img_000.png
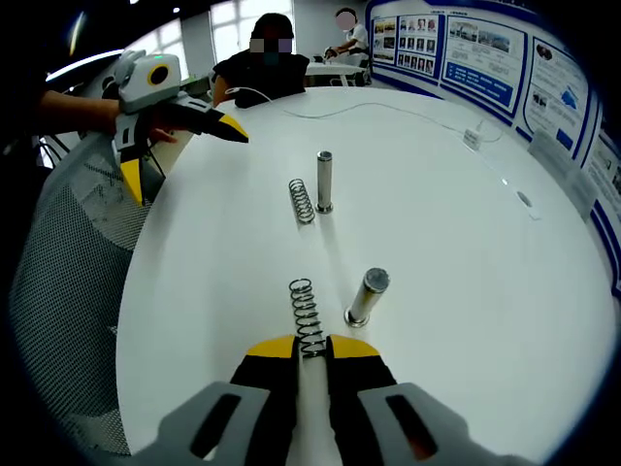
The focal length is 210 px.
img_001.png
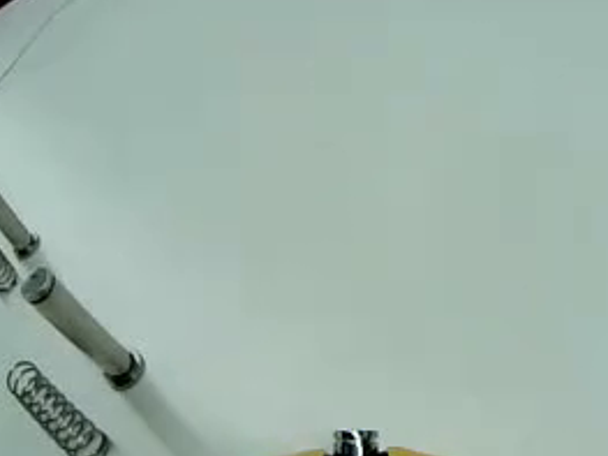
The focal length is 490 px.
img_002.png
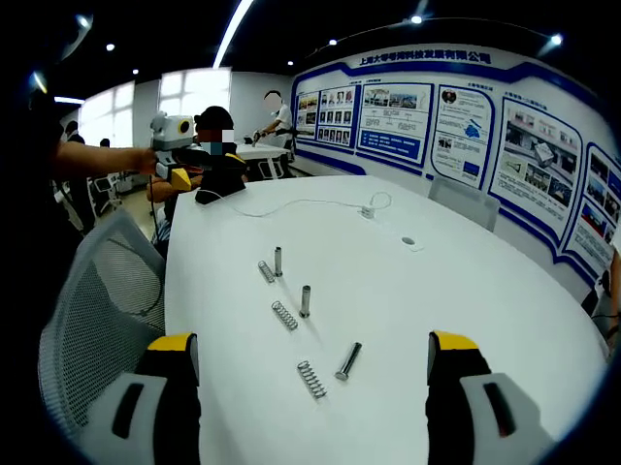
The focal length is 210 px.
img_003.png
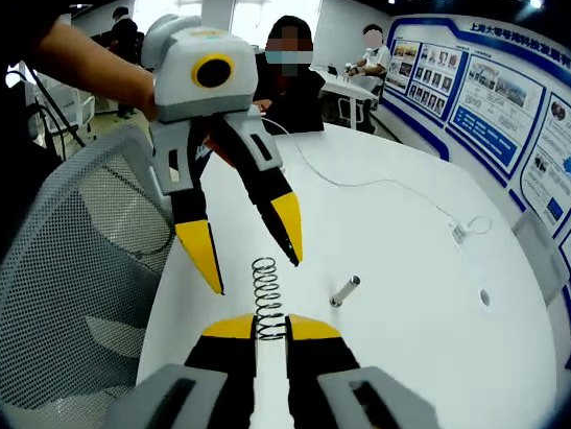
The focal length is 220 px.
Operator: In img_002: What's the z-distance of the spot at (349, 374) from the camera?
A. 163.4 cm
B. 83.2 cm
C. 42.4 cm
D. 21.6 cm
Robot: D
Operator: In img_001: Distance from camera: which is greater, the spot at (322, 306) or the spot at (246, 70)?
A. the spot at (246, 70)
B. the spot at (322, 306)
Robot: A
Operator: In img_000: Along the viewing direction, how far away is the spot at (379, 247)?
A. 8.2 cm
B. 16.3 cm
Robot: B
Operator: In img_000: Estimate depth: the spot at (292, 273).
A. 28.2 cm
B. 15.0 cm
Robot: B
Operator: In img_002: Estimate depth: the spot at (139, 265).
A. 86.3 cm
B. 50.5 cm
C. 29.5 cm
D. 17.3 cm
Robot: C
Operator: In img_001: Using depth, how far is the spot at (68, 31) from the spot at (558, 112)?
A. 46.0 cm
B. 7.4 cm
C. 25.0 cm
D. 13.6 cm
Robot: A
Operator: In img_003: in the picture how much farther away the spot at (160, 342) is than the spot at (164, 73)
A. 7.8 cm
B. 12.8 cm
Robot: A
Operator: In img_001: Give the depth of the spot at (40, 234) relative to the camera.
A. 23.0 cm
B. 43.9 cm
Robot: A
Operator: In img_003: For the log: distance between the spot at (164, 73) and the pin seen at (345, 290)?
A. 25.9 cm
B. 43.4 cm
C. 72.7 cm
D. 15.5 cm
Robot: A
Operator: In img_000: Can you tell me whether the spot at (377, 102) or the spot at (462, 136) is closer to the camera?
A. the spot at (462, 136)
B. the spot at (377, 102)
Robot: A
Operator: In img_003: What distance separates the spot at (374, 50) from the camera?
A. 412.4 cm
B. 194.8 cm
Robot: B
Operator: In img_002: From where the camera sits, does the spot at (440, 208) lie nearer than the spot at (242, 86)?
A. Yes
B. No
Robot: A
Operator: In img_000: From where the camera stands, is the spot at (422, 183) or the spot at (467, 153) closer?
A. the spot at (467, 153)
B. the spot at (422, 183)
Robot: B
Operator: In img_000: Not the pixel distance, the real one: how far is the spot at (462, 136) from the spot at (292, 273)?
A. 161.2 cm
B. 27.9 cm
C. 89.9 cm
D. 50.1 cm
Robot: D
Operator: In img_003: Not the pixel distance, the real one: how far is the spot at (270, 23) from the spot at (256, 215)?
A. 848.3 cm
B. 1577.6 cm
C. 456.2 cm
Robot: C
